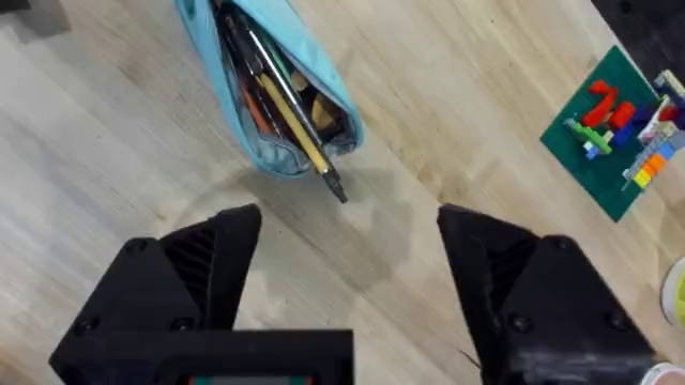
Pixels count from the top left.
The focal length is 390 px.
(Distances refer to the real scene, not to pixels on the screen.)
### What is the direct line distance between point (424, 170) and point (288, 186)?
0.152 metres

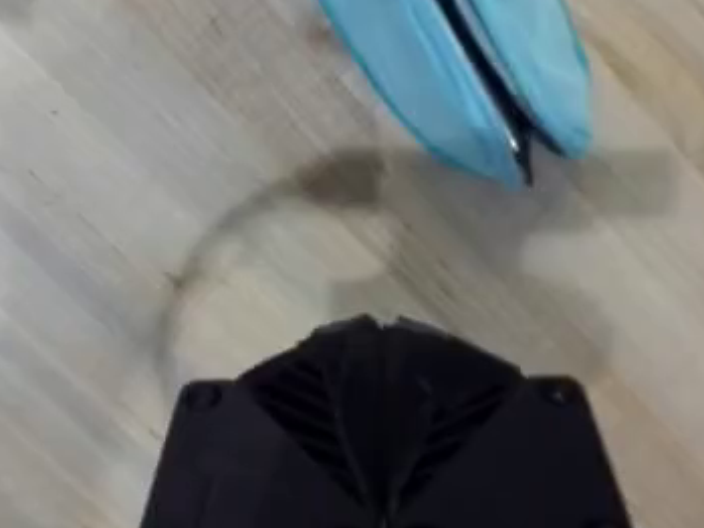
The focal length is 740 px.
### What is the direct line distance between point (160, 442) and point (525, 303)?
0.189 metres

